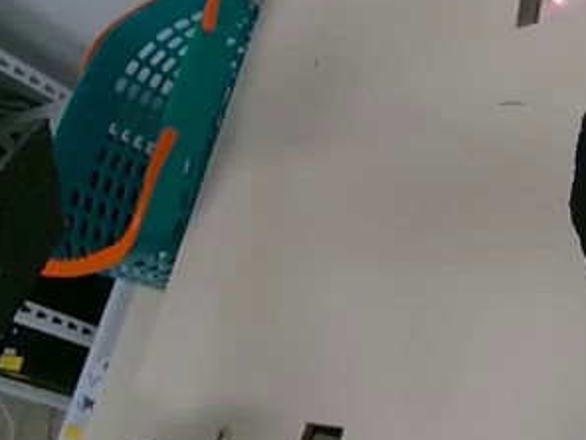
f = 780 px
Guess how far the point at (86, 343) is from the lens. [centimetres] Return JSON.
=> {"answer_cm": 143.9}
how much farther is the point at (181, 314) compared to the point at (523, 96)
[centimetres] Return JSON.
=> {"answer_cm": 19.8}
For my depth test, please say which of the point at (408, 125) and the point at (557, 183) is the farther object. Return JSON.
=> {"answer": "point at (408, 125)"}
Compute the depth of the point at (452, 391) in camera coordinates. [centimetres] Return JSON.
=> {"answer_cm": 49.9}
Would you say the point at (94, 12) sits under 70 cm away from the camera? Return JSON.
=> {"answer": false}
